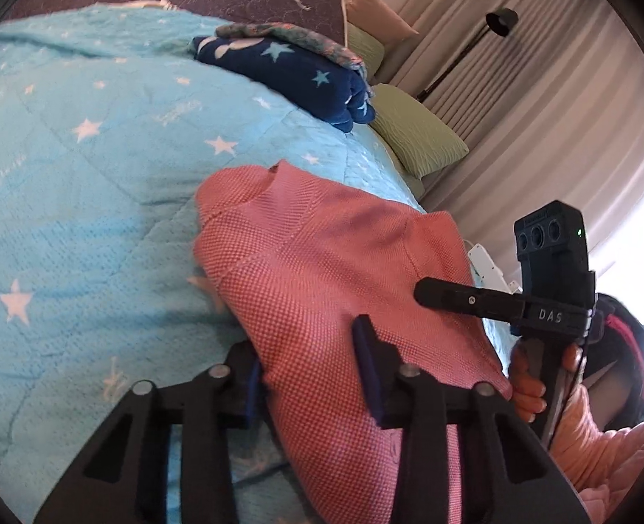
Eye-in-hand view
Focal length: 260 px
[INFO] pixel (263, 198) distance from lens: 12.1cm
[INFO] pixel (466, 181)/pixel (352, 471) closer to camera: pixel (352, 471)
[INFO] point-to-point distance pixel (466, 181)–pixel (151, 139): 121.7cm
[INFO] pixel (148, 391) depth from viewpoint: 6.0cm
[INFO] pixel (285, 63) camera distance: 31.1cm
